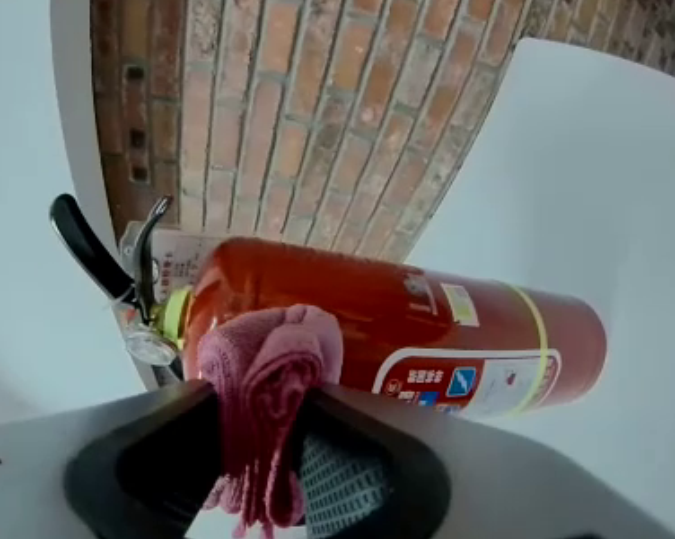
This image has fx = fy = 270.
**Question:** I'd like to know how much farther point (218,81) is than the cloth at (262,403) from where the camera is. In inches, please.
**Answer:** 10.2 inches

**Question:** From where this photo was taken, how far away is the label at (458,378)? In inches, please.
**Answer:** 6.9 inches

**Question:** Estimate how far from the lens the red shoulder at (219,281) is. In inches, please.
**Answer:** 5.5 inches

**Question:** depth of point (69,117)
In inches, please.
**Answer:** 8.9 inches

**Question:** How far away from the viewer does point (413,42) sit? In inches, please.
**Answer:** 14.2 inches

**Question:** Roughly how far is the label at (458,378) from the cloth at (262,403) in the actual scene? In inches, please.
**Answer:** 5.4 inches

